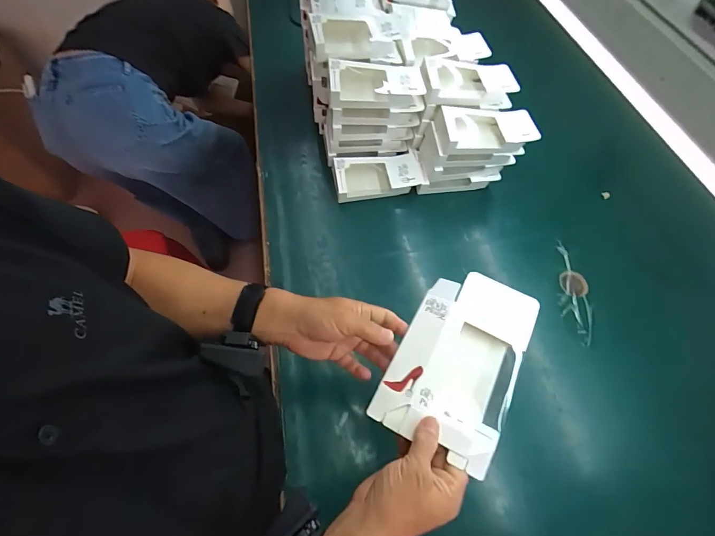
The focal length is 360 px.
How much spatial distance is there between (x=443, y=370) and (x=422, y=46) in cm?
74.9

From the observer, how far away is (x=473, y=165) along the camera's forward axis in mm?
757

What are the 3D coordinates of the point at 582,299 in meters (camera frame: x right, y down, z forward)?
(0.455, 0.062, 0.709)

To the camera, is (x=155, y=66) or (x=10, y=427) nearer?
(x=10, y=427)

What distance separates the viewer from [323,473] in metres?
0.541

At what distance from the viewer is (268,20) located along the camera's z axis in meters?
1.241

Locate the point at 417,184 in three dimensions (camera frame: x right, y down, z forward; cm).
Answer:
(13.6, -18.7, 78.0)

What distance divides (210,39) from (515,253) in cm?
97.7

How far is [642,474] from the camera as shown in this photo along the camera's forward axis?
59.2cm

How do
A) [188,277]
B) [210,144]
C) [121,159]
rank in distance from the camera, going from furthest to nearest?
[210,144], [121,159], [188,277]

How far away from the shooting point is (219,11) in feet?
3.296

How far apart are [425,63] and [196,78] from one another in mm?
637

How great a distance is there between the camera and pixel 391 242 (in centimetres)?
74.8

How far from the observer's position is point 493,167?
0.773 metres

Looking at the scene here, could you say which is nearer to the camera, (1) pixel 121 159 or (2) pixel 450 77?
(2) pixel 450 77

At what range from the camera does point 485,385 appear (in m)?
0.401

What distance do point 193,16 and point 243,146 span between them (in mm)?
358

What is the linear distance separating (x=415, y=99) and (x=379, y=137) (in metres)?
0.110

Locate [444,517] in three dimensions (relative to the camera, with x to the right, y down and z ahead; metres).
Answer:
(0.082, 0.230, 0.339)

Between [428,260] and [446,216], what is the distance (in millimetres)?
128

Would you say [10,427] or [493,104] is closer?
[10,427]

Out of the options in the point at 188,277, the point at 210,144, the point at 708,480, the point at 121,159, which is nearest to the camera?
the point at 188,277

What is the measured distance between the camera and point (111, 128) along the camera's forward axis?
816 millimetres
